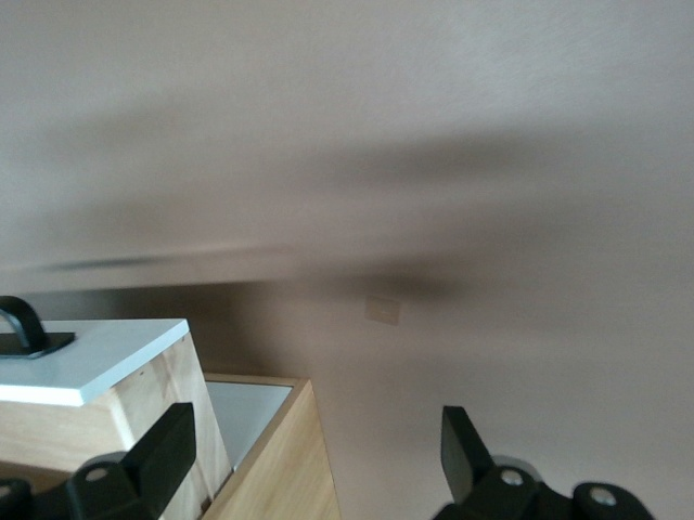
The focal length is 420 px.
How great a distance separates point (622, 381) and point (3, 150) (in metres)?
0.598

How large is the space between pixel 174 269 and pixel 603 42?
0.382 metres

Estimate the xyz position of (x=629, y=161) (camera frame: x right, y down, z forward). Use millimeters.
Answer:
(177, -63, 263)

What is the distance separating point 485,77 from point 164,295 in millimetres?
347

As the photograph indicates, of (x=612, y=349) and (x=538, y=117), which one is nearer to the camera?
(x=538, y=117)

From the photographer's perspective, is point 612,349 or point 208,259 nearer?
point 612,349

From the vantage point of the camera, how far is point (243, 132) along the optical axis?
334mm

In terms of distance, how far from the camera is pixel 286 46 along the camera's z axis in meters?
0.301

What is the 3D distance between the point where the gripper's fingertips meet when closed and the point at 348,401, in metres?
0.244

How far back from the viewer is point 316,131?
317 mm

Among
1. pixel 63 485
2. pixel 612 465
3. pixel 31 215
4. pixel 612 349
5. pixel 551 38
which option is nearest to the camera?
pixel 63 485

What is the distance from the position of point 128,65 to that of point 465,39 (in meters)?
0.269

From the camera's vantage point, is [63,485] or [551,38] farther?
[551,38]

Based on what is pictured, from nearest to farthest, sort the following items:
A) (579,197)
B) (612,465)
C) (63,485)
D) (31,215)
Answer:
(63,485) < (579,197) < (612,465) < (31,215)

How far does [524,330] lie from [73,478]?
0.979 ft

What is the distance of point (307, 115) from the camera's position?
1.031 ft

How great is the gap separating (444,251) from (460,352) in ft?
0.289

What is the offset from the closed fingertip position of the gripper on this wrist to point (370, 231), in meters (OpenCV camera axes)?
(0.027, -0.084, 0.167)

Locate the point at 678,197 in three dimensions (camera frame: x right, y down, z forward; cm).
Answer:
(20.7, -4.0, 26.2)

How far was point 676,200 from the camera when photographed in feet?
0.864

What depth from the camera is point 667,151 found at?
256 millimetres

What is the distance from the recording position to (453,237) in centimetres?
31.3

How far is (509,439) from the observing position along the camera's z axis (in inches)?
14.13

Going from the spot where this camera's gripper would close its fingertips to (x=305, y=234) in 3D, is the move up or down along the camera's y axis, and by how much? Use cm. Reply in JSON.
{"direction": "up", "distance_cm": 8.2}

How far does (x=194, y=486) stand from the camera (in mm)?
262

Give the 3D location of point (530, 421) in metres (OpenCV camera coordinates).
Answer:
(0.151, 0.134, 0.347)

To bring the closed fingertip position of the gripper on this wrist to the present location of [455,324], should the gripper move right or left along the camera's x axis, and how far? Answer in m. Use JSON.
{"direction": "right", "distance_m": 0.096}
